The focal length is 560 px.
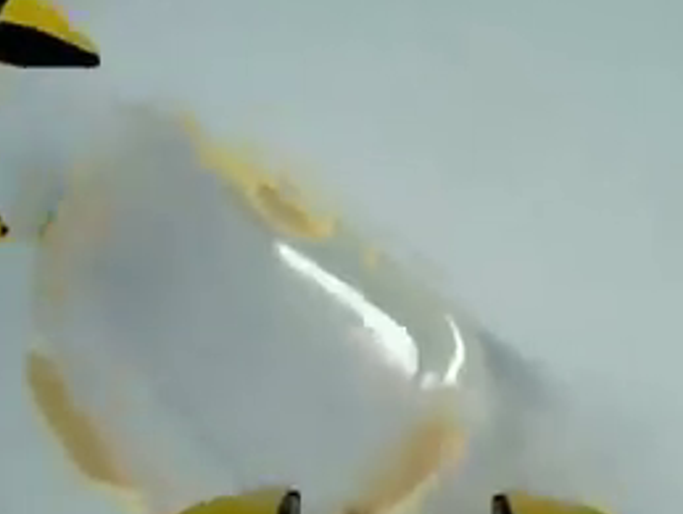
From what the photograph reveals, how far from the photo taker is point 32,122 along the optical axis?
0.400 metres

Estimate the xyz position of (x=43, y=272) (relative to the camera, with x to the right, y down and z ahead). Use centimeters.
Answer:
(-19.3, 1.1, 32.6)

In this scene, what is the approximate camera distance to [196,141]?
11.86 inches

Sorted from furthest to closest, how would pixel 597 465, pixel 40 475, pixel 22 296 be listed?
1. pixel 22 296
2. pixel 40 475
3. pixel 597 465

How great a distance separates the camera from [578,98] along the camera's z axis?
216mm

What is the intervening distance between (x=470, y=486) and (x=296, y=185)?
0.504 ft

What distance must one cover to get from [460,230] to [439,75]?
0.264 feet

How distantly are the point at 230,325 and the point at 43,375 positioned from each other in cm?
14.3

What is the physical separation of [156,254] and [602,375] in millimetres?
221

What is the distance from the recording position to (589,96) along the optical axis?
214 millimetres

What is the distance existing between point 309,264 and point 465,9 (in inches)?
5.85

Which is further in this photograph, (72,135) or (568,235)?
(72,135)

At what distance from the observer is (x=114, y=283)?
292mm

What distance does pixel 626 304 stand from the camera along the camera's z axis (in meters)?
0.183

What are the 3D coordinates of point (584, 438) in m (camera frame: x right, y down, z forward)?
(0.084, 0.064, 0.175)

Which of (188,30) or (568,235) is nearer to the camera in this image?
(568,235)

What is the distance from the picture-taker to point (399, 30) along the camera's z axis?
26.8cm

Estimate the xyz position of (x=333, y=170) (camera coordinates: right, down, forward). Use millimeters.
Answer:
(-4, -40, 255)

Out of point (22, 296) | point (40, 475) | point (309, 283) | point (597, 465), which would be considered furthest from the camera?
point (22, 296)

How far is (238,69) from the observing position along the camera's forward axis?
1.009 feet

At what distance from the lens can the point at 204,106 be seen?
12.14 inches

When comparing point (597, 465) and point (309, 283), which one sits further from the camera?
point (309, 283)

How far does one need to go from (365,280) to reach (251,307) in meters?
0.055
